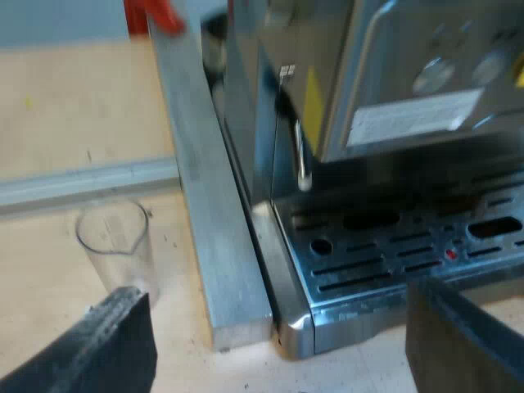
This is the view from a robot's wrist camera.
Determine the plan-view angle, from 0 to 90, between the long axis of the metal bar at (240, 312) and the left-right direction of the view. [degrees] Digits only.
76
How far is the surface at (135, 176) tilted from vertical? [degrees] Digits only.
75
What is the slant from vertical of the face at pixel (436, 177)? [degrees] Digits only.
89
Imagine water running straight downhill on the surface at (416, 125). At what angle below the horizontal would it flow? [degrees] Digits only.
89
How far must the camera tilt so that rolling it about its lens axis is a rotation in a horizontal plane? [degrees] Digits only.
39
